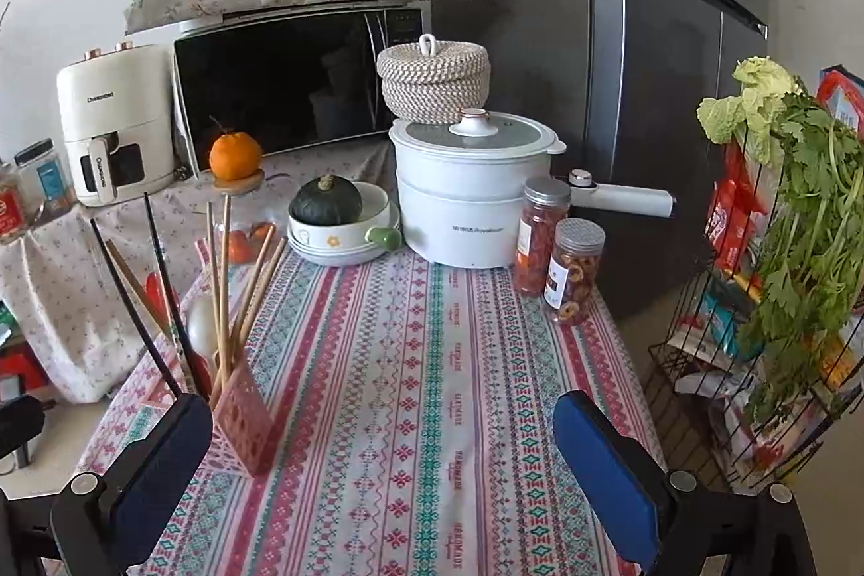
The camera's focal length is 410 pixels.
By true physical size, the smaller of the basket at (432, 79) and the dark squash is the dark squash.
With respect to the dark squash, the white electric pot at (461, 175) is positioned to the right in the frame.
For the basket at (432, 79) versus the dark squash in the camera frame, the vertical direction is up.
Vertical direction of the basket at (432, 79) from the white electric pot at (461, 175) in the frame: up
